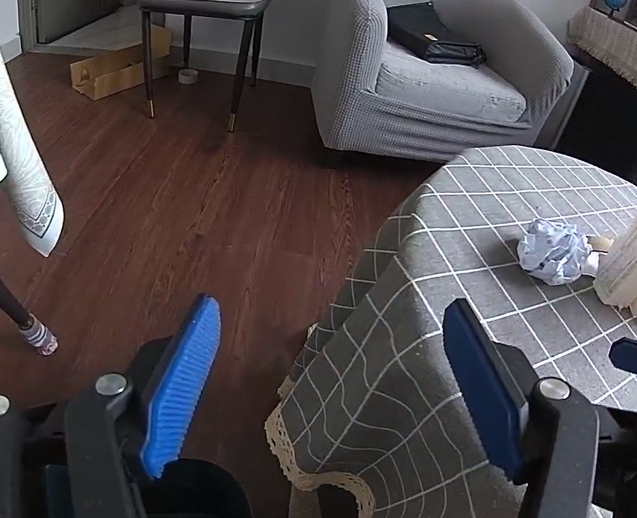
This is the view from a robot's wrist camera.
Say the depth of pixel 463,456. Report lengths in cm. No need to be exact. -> 19
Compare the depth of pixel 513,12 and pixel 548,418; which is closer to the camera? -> pixel 548,418
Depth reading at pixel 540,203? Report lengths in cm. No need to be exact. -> 36
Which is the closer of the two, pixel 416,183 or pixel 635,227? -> pixel 635,227
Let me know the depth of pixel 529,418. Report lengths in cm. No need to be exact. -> 8
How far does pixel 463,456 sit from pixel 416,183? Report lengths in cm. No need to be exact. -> 116
